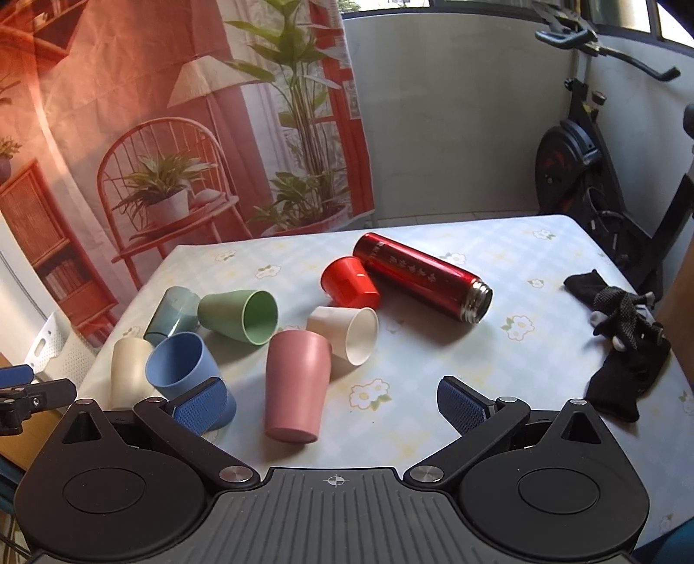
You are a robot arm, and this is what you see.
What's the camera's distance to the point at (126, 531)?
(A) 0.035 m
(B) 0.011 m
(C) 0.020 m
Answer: (A)
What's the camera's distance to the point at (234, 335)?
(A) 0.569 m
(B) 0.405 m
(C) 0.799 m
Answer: (B)
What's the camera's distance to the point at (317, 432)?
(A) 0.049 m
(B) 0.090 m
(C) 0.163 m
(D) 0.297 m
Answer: (D)
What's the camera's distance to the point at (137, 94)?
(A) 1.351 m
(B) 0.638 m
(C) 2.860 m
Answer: (B)
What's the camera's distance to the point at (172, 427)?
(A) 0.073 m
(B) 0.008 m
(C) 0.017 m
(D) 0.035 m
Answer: (A)
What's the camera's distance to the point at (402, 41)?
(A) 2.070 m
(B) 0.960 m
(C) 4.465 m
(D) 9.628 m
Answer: (B)
